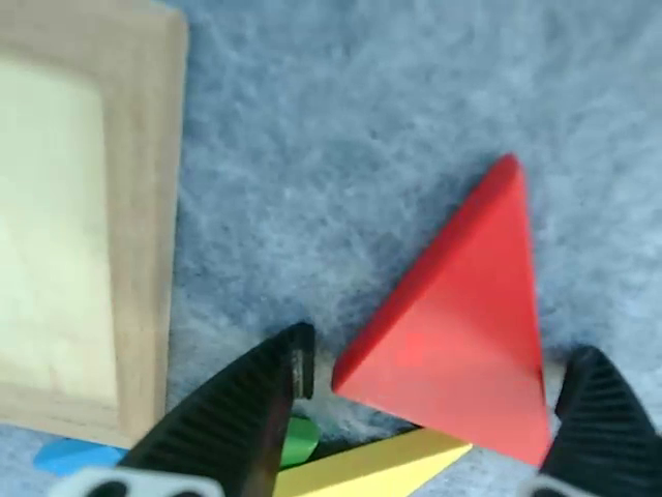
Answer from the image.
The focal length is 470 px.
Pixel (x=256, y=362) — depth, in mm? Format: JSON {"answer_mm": 100}
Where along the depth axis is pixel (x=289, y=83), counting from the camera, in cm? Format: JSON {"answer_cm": 7.7}
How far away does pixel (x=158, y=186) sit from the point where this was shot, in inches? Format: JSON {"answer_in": 3.2}
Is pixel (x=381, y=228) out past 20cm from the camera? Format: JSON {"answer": false}
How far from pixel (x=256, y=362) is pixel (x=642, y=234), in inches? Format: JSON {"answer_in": 3.2}
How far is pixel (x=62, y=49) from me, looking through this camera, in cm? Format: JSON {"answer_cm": 6.8}
